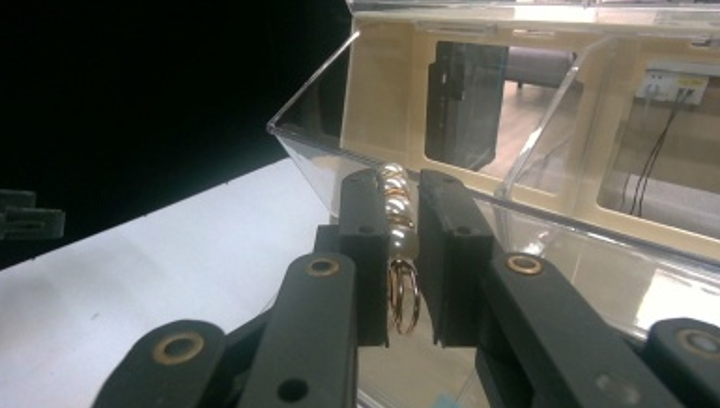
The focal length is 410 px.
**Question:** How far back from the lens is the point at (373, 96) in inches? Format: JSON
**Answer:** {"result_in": 10.8}

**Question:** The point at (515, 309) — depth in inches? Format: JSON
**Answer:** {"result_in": 2.5}

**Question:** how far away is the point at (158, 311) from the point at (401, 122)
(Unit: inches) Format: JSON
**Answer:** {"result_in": 11.2}

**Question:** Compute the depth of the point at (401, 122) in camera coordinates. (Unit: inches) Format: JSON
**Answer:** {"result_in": 12.1}

